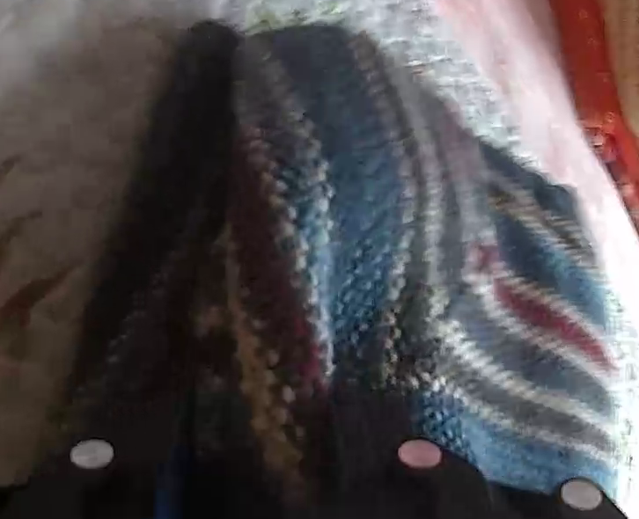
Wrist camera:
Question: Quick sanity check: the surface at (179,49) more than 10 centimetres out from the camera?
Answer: yes

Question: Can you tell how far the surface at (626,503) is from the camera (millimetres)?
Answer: about 595 millimetres

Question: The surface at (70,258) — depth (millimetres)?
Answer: about 145 millimetres

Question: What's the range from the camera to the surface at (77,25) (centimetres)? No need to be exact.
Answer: about 16 centimetres

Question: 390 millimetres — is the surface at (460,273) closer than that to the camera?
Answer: yes

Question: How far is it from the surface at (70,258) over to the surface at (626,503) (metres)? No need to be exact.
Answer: about 0.75 metres

